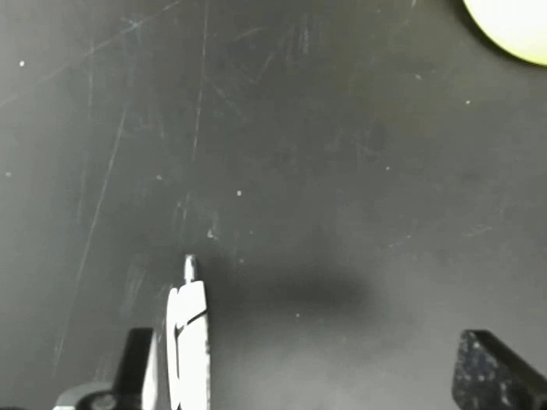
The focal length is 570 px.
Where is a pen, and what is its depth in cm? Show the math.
Position in the image: (187, 326)
Edge pixels: (167, 346), (208, 345)
Span in the image = sqrt((208 - 167)^2 + (346 - 345)^2) = 41 px
Physical span: about 1.5 cm
Distance = focal length * physical span / span in the image = 570 * 1.5 / 41 = 20.9 cm
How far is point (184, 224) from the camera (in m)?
0.211
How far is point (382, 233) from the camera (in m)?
0.220
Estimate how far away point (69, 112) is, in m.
0.203
